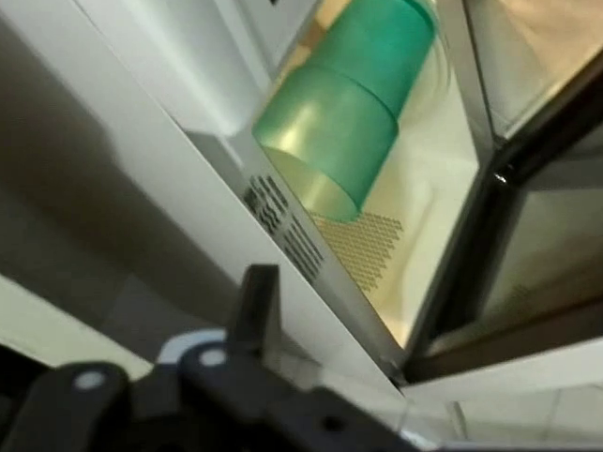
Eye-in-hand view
Input: Would you say the green cup at pixel (346, 102) is behind the surface at (442, 171), depth-wise, from the camera's view?
Output: no
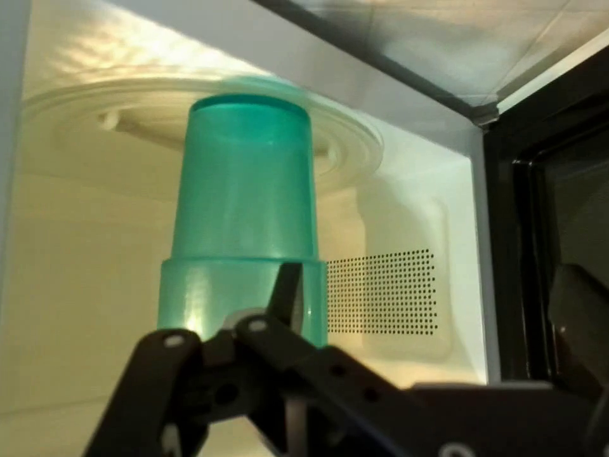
Input: Would you say the surface at (595, 185) is behind the surface at (200, 69), depth-wise, from the camera's view?
Output: yes
